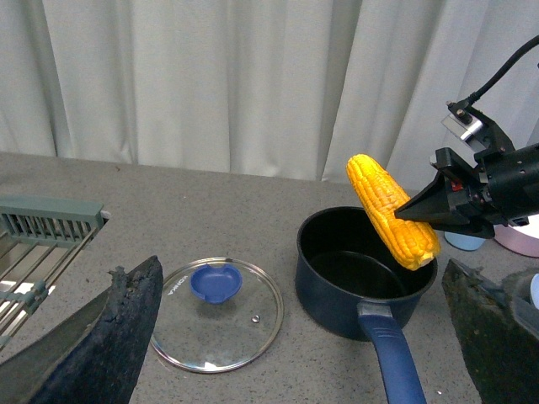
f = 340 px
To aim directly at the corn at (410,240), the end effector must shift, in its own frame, down.
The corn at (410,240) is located 10.0 inches from the end effector's fingertips.
